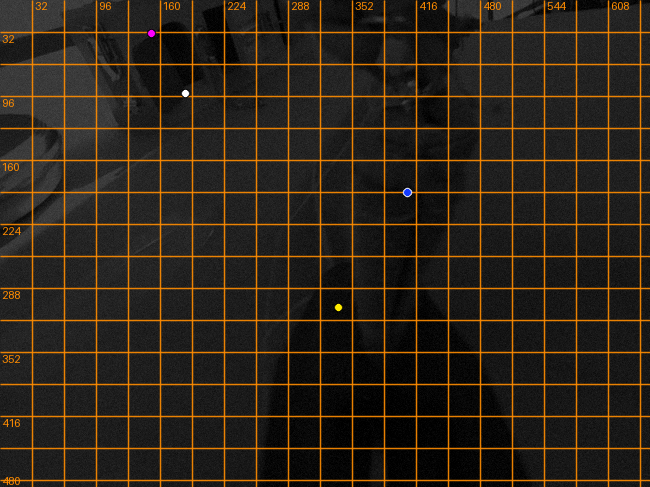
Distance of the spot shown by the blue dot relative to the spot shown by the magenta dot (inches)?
18.1 inches.
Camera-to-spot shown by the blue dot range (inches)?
2.3 inches.
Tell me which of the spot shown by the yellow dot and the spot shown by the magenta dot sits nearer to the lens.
The spot shown by the yellow dot.
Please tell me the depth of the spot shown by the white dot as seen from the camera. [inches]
17.9 inches.
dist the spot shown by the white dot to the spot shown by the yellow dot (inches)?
18.1 inches.
